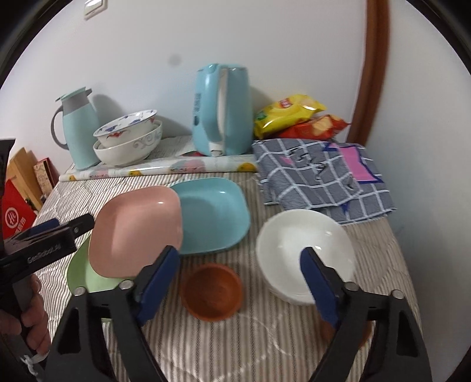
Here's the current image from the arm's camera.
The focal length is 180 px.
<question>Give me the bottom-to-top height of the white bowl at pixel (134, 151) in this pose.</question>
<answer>It's 8.0 centimeters tall.</answer>
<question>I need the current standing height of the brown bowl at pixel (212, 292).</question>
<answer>It stands 2.7 centimeters high.</answer>
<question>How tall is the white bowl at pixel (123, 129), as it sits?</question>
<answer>I'd say 11.4 centimeters.</answer>
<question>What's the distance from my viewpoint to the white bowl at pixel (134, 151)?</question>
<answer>34.0 centimeters.</answer>
